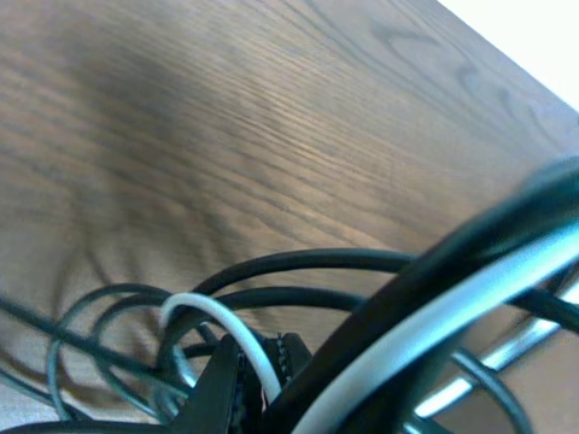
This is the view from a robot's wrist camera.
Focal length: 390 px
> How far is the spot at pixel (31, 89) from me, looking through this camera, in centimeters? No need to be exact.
21
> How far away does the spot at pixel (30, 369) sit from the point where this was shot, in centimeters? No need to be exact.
19
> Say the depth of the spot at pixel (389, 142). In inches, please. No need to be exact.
15
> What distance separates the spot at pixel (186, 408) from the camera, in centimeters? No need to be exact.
6
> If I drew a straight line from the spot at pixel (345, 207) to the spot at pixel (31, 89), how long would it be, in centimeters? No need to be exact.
24
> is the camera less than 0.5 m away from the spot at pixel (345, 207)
Yes
